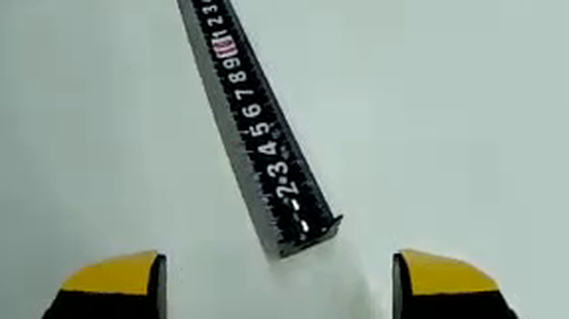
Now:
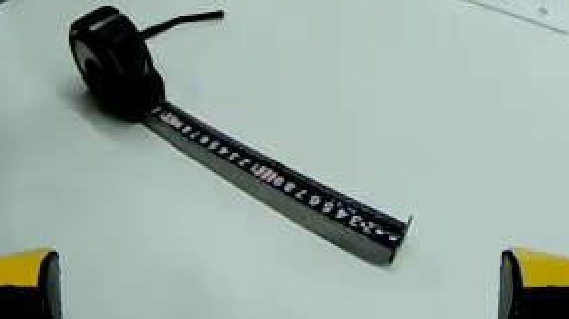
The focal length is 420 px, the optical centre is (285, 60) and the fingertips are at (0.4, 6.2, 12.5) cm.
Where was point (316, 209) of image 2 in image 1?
[243, 124]
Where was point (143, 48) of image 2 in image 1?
out of view
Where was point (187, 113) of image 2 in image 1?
out of view
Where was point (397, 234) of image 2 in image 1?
[316, 228]
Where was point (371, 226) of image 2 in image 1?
[291, 191]
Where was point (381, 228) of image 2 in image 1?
[301, 204]
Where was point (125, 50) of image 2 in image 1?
out of view
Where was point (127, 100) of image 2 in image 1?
out of view
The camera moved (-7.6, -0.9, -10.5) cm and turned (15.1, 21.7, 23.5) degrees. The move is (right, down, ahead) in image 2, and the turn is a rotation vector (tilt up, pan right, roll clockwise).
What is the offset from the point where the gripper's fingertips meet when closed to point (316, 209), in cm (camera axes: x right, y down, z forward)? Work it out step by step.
Same point in image 1: (243, 124)
Lens distortion: small
Without the rotation = (243, 124) rotated by (-15.1, -21.7, -23.5) degrees = (122, 308)
Shift in x = 122 − 316 = -194 px
Pixels from centre = 122 − 285 = -163 px
Depth = (focal length × move right − pixels from centre × move ahead) / shift = (420 × (-7.6) − (-163) × (-10.5)) / (-194) = (-3192 − 1711.5) / (-194) = -4903.5 / (-194) = 25.3 cm
Right of the camera ≈ 1.9 cm
Down from the camera ≈ 9.4 cm
From the fingertips = (right, down, depth) − fingertips = (1.9, 9.4, 25.3) − (0.4, 6.2, 12.5) = (1.5, 3.2, 12.8) cm
Between the fingers? no
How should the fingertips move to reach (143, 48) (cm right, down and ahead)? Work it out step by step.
Same point in image 1: out of view, so can't triangulate
Depth ≈ 33.2 cm
Right of the camera ≈ -11.7 cm
Down from the camera ≈ -1.0 cm
From the fingertips = (right, down, depth) − fingertips = (-11.7, -1.0, 33.2) − (0.4, 6.2, 12.5) = (-12.1, -7.2, 20.7) cm
Between the fingers? no
